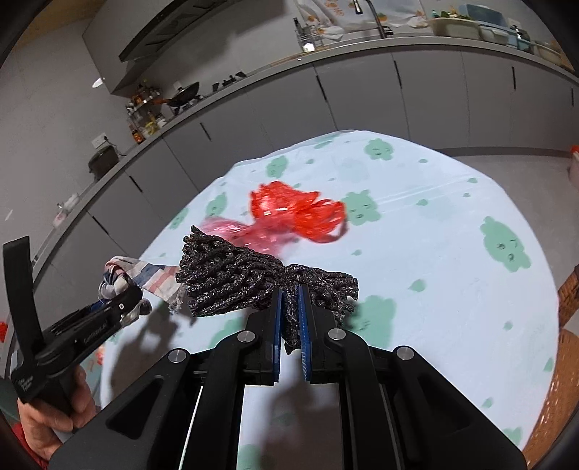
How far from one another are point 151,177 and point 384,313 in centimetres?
169.0

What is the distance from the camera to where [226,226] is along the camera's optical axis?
10.36 inches

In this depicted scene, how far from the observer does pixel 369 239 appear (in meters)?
0.211

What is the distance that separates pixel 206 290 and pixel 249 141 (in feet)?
4.649

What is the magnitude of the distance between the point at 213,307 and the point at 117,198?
1.468m

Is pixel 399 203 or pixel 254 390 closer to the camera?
pixel 254 390

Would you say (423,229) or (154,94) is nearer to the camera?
(423,229)

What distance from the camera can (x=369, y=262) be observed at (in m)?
0.193

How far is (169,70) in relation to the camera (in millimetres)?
1456

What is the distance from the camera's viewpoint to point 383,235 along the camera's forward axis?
205 mm

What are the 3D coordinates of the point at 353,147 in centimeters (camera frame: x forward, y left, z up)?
(33.4, -10.9, 14.7)

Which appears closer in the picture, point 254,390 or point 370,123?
point 254,390

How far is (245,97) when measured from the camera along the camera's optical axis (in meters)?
1.131

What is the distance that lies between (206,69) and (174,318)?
205.0 cm

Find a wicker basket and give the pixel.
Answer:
[565,380]

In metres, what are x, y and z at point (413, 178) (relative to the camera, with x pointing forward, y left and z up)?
(0.237, -0.156, 0.073)

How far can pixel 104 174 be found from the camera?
1.218 m

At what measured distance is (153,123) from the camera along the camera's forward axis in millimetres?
1483

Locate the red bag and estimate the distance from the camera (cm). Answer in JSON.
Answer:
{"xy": [297, 213], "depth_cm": 24.6}
